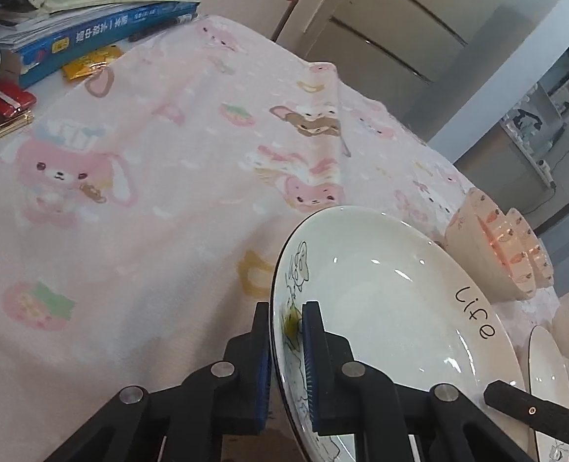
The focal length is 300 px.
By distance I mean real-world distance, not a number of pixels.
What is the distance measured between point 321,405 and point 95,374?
0.283 ft

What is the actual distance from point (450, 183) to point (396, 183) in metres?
0.169

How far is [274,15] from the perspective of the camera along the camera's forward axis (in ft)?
3.792

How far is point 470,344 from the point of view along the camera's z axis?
18.5 cm

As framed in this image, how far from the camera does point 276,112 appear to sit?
262 mm

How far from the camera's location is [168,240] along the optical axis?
0.142m

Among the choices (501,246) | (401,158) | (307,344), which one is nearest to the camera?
(307,344)

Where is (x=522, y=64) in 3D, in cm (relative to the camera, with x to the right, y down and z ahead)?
(112.4, -79.5, 92.8)

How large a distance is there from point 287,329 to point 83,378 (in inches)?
3.37

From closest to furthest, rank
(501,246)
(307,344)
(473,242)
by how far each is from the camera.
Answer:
(307,344)
(473,242)
(501,246)

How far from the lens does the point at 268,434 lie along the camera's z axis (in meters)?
0.110

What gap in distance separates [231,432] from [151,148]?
16.0cm

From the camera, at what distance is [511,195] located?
62.86 inches

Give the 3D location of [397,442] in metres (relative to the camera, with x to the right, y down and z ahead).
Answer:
(0.025, 0.046, 0.051)

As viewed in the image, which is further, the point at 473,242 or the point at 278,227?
the point at 473,242

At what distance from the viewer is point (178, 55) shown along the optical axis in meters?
0.246

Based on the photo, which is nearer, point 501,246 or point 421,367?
point 421,367

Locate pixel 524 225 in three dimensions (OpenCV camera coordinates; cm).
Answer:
(35.5, -0.9, 34.4)

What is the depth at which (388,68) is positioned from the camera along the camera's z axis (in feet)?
3.384

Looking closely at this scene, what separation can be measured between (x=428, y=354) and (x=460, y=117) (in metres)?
1.465

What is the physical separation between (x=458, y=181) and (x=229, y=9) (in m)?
1.411

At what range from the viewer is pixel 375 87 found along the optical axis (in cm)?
111.2
